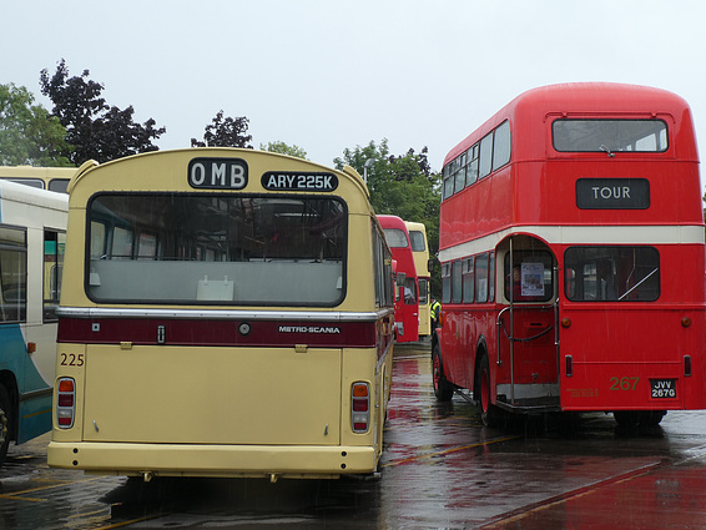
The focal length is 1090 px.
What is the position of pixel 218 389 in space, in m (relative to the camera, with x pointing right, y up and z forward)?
(-1.06, -0.99, 8.62)

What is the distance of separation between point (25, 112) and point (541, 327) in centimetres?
3754

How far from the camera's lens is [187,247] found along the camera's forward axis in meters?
8.75

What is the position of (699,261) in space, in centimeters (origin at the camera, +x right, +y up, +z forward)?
(435, 5, 1363)

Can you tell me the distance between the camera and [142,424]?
8.59 meters

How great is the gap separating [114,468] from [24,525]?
882 mm

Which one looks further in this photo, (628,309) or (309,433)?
(628,309)

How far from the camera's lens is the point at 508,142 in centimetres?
1434

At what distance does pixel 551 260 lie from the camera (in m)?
14.9

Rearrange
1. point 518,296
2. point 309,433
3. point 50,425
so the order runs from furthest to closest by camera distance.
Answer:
point 518,296, point 50,425, point 309,433

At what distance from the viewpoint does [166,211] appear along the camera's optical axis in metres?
8.81

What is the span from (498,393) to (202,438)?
276 inches

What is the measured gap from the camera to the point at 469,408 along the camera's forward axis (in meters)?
18.6

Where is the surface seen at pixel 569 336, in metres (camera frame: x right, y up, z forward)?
(2.72, -0.89, 13.63)

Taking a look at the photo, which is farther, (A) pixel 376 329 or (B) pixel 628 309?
(B) pixel 628 309

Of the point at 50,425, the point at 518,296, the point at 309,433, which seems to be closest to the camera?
the point at 309,433

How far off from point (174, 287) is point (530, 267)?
24.0 feet

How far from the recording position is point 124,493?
1012 cm

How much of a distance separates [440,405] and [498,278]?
4.68 m

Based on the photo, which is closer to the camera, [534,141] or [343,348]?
[343,348]

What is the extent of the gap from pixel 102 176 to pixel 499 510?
4.34 m

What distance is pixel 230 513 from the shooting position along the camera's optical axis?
30.0 feet

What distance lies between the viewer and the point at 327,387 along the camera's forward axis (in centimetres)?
861
